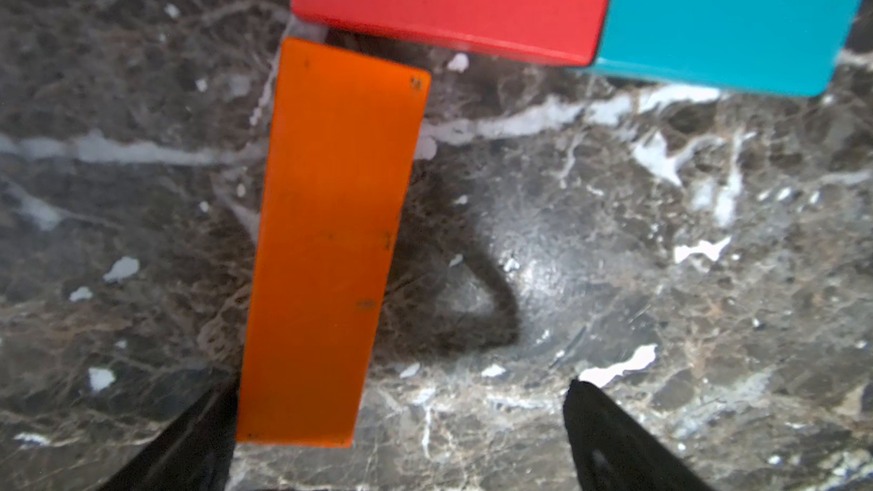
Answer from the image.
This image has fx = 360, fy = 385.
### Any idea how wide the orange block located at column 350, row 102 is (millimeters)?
28 mm

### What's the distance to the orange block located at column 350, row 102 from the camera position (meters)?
0.069 m

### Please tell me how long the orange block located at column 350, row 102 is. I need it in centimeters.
8.8 cm

